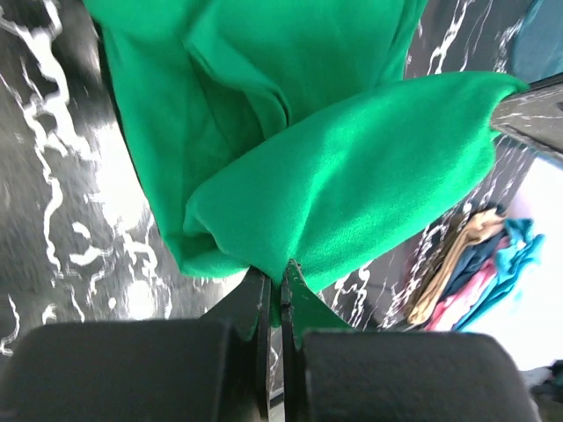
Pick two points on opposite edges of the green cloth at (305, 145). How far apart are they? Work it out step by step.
Physical size ≈ 20.5 cm
Edges: (128, 145), (493, 145)
Apparent size = 493 - 128 = 365 px
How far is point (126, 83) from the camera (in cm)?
18.1
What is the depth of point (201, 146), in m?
0.223
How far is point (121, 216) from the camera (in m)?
0.220
